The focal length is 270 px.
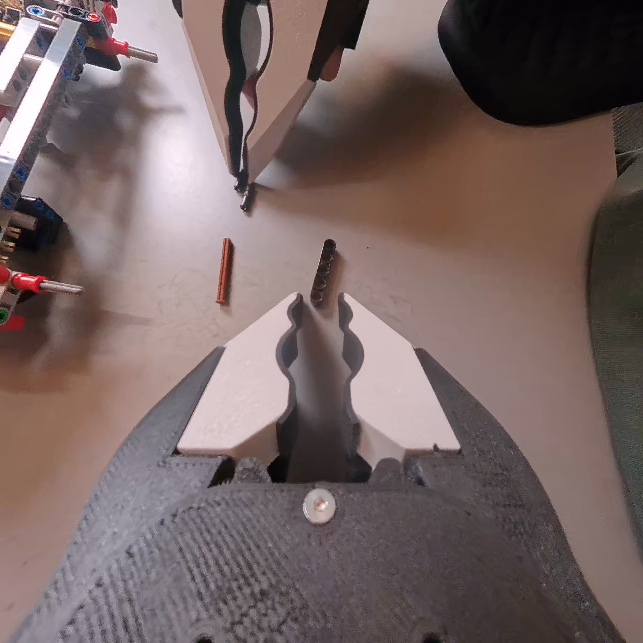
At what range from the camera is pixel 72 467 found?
0.434ft

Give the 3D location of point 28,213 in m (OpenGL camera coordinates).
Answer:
(-0.154, 0.057, -0.142)

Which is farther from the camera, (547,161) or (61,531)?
(547,161)

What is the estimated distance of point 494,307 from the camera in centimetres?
16.0

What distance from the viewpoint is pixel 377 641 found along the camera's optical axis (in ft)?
0.120

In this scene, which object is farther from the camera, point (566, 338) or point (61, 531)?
point (566, 338)

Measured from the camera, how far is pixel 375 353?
0.305 ft

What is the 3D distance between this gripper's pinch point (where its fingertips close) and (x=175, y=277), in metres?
0.085

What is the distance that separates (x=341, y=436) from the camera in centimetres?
14.1

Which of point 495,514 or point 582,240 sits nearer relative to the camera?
point 495,514

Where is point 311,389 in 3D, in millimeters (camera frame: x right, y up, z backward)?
(-6, -37, -146)

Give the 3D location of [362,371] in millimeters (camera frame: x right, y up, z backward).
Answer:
(13, -16, -85)

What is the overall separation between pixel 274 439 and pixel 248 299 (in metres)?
0.100

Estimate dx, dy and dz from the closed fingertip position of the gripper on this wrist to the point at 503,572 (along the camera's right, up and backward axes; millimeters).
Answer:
(29, -54, 110)

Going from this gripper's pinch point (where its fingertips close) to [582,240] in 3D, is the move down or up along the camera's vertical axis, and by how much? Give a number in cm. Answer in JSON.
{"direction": "up", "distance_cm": 3.7}

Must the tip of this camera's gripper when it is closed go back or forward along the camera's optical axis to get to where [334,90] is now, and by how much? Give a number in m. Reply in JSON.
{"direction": "forward", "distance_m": 0.037}

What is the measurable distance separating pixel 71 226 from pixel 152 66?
0.128m

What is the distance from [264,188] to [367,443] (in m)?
0.162

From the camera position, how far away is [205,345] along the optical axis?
0.149 m

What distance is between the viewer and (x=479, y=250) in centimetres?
16.8

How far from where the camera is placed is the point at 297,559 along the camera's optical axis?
0.143 feet

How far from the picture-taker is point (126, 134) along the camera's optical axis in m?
0.175

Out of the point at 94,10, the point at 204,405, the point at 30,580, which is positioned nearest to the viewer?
the point at 204,405

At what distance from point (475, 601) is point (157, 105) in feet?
0.884

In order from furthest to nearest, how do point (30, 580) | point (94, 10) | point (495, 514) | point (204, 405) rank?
point (94, 10)
point (30, 580)
point (204, 405)
point (495, 514)

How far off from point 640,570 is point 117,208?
13.41 inches

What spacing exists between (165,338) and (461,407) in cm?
14.6
